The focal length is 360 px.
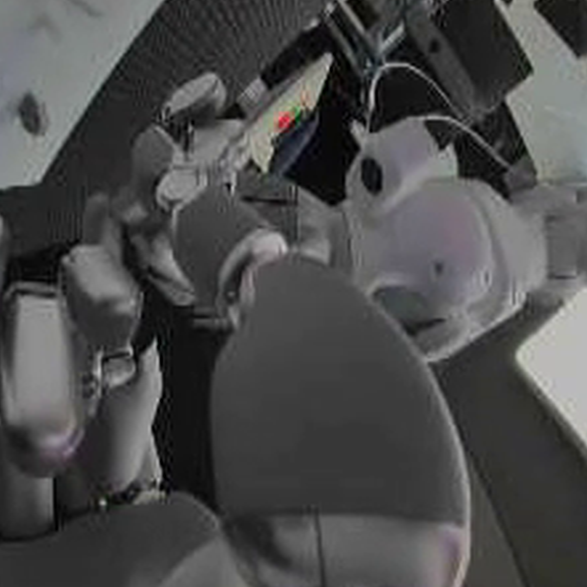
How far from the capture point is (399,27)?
110.0 cm

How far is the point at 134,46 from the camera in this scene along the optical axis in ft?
0.849

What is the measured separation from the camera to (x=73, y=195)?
38.7cm

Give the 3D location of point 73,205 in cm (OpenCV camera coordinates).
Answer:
(-29.2, -9.9, 41.1)

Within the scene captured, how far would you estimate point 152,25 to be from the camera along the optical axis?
259 mm

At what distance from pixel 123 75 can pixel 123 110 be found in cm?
5.5

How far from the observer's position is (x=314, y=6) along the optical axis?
1.737ft

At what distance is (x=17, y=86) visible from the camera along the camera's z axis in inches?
6.78

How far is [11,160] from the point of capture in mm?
224

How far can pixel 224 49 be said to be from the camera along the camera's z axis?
1.353 ft

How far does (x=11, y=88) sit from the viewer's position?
169 mm

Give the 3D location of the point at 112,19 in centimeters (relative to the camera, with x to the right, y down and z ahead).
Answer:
(-12.0, -16.6, 21.0)

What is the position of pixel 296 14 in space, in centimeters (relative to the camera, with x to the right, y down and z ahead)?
(2.6, -33.9, 50.0)
